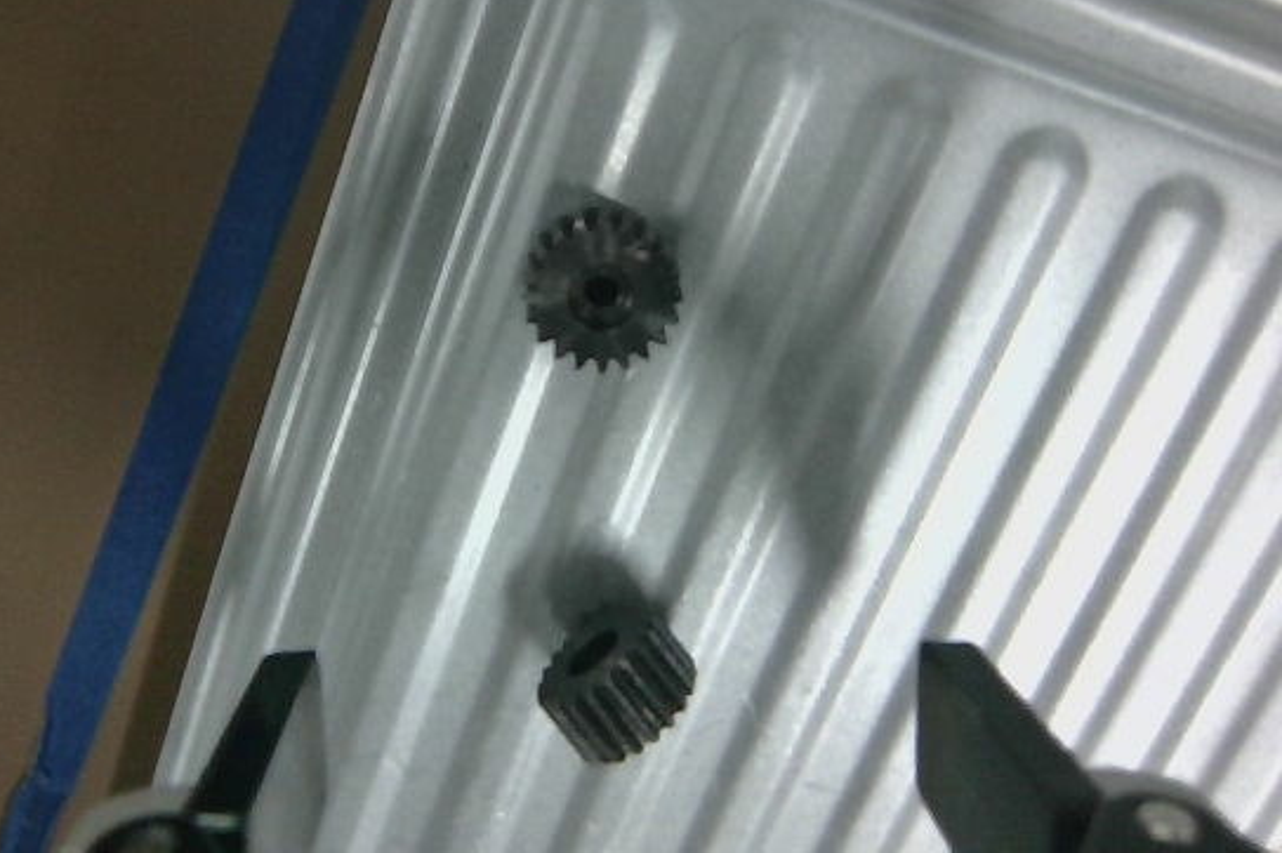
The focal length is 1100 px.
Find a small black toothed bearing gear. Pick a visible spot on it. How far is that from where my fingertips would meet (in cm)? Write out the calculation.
Where the fingertips would meet: pixel (613, 682), depth ≈ 16.0 cm
Small black toothed bearing gear: pixel (618, 677), depth ≈ 15.5 cm
Forward = object depth − fingertip depth = 15.5 − 16.0 = -0.5 cm
Right of the fingertips ≈ 0.0 cm
Down from the fingertips ≈ -0.2 cm
Total distance = √(forward² + right² + down²) = √((-0.5)² + 0.0² + (-0.2)²) = 0.5 cm
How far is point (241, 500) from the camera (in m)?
0.170
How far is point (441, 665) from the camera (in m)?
0.173
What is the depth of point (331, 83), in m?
0.156
